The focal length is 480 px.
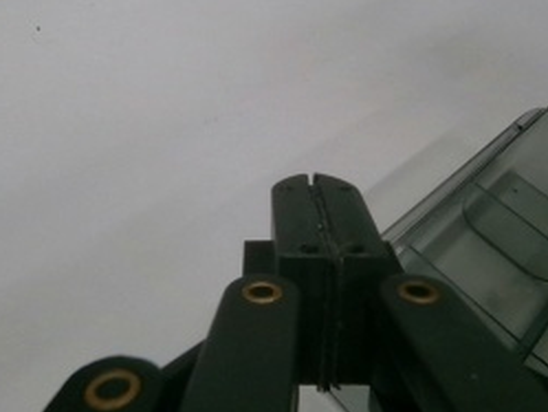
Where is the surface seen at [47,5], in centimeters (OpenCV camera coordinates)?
(-14.8, -13.1, 30.3)

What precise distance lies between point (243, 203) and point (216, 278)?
0.044m

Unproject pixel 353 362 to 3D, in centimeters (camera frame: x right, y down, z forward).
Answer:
(1.4, 2.7, 8.3)

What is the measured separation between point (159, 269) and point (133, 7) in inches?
7.99

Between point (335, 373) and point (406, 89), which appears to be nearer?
point (335, 373)

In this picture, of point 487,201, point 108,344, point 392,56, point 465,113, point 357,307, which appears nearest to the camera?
point 357,307

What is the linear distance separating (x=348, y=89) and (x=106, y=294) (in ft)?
0.643

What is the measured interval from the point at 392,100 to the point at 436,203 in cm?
13.1

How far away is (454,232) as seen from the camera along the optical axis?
24.7 centimetres

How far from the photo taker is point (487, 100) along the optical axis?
0.328 m

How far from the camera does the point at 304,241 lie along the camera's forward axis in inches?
3.48

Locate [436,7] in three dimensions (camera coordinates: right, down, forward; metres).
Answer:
(0.136, -0.166, 0.396)

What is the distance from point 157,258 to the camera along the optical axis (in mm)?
208

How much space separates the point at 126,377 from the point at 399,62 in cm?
32.0

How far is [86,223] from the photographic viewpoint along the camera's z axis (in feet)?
0.697

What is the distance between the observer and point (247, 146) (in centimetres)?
25.9

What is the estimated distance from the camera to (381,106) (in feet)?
0.992

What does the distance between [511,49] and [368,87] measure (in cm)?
14.8

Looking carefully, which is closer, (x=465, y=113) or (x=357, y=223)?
(x=357, y=223)

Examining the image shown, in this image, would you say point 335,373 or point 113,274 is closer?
point 335,373

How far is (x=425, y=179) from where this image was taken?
269 millimetres

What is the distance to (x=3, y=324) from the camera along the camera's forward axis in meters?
0.180

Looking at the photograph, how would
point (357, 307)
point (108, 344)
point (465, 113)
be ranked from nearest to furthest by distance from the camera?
1. point (357, 307)
2. point (108, 344)
3. point (465, 113)
